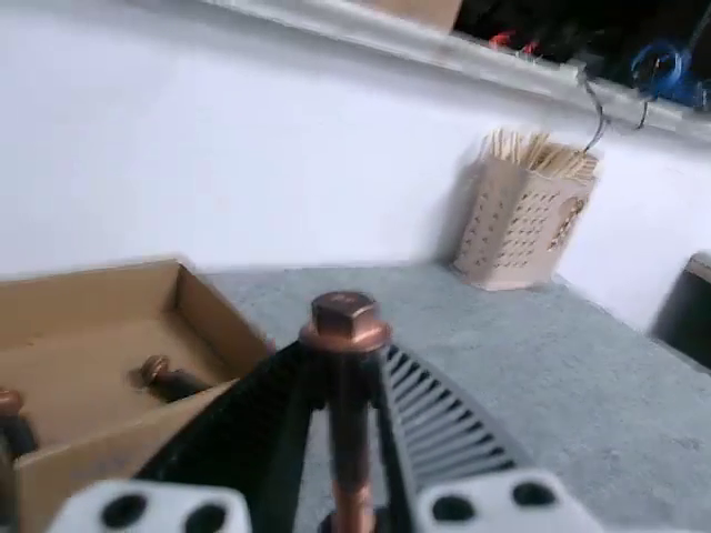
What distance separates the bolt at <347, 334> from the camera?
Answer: 11.1 centimeters from the camera.
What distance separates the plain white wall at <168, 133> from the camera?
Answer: 40.5 centimeters from the camera.
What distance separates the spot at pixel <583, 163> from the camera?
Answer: 58.6 centimeters from the camera.
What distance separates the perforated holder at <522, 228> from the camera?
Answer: 58.0 centimeters from the camera.
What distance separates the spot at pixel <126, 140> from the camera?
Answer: 39.1 centimeters from the camera.
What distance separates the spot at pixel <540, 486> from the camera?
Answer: 7.4 centimeters from the camera.
